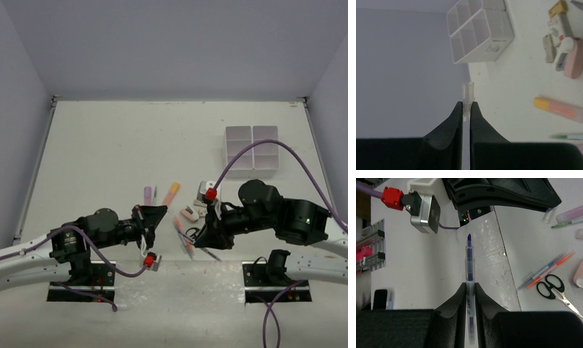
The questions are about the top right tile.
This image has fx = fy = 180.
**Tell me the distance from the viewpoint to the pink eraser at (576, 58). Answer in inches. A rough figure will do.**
11 inches

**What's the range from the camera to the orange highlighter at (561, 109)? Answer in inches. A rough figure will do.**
13 inches

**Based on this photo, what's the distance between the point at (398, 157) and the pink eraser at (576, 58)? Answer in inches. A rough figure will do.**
12 inches

